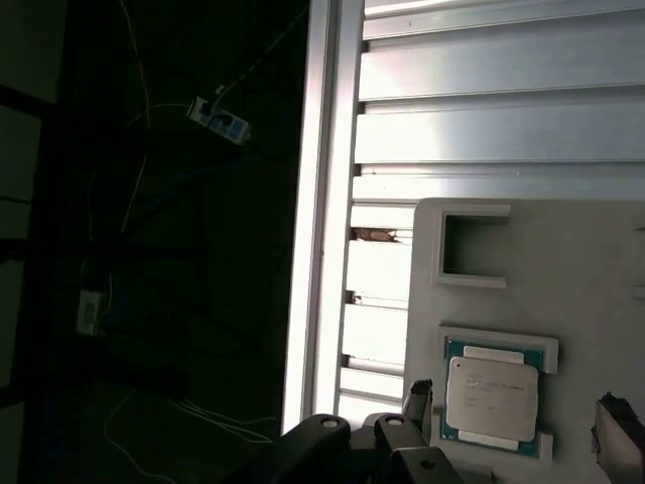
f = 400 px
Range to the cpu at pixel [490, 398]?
That's 18.5 cm.

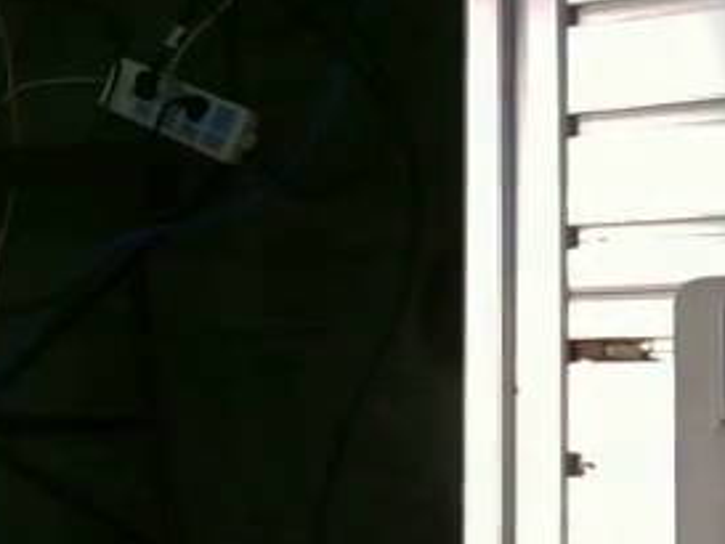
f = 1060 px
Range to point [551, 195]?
That's 35.1 cm.

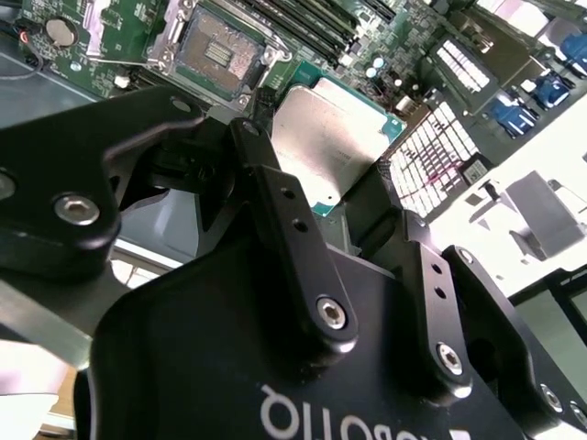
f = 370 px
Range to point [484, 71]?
That's 21.9 cm.

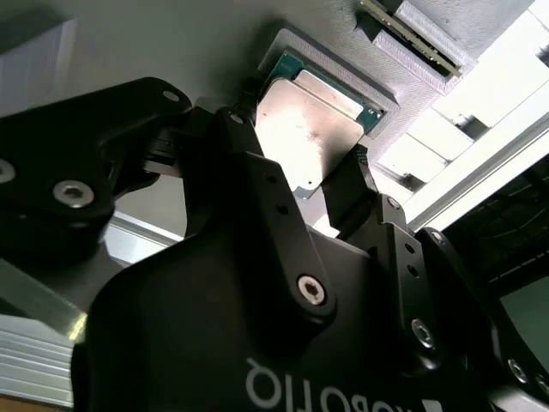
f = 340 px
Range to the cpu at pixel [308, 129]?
That's 14.8 cm.

